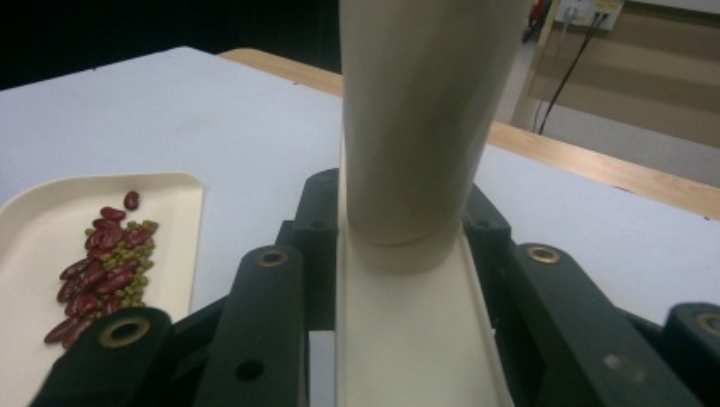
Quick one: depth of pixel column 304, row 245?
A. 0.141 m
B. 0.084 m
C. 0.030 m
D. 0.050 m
B. 0.084 m

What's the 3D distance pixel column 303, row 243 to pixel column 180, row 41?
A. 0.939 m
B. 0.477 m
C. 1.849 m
A. 0.939 m

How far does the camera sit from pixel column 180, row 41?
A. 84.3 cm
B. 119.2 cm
A. 84.3 cm

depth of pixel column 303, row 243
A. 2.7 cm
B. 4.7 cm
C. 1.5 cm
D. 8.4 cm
D. 8.4 cm

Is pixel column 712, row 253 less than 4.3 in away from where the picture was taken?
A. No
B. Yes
A. No

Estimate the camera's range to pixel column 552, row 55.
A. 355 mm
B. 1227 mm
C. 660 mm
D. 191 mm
B. 1227 mm

